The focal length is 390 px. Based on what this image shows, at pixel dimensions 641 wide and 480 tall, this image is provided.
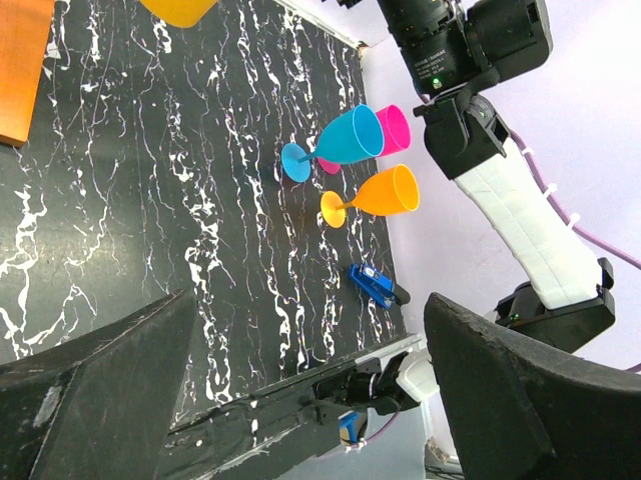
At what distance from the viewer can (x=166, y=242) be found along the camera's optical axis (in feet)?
1.658

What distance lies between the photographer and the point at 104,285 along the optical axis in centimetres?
44.0

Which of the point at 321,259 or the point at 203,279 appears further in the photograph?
the point at 321,259

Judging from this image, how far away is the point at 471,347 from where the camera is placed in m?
0.100

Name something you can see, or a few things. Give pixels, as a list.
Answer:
- orange glass (386, 192)
- blue glass (346, 140)

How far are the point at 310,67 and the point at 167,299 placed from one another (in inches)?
31.08

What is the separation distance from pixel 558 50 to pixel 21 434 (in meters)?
0.931

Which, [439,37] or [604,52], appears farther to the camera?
[604,52]

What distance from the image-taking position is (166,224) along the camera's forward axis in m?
0.510

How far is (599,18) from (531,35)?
551 mm

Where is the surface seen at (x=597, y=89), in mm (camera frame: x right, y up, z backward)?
(506, 274, -690)

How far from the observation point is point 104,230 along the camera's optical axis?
17.73 inches

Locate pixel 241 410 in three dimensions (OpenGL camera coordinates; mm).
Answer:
(-100, -236, -547)

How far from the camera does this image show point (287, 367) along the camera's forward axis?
2.045 feet

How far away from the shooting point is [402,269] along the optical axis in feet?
3.073

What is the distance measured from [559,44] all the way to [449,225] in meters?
0.402

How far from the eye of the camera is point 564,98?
726mm

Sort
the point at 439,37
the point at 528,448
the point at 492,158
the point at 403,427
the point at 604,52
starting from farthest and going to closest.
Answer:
the point at 403,427 → the point at 604,52 → the point at 492,158 → the point at 439,37 → the point at 528,448
